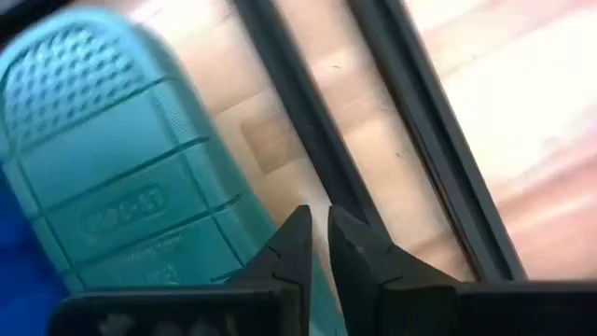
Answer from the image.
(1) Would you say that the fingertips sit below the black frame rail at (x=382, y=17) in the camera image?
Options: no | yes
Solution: yes
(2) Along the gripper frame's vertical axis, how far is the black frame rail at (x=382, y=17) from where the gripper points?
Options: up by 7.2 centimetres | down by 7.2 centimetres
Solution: up by 7.2 centimetres
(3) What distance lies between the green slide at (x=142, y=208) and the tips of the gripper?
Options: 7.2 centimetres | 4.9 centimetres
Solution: 7.2 centimetres
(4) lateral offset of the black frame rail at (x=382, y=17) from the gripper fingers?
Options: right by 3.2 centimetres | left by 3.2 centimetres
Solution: right by 3.2 centimetres
